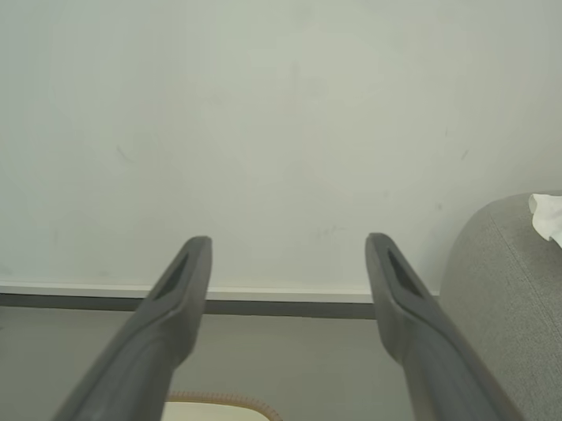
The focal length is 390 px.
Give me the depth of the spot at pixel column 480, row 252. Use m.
0.439
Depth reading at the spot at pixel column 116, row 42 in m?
0.609
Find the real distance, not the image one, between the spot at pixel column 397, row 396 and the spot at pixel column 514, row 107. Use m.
0.472
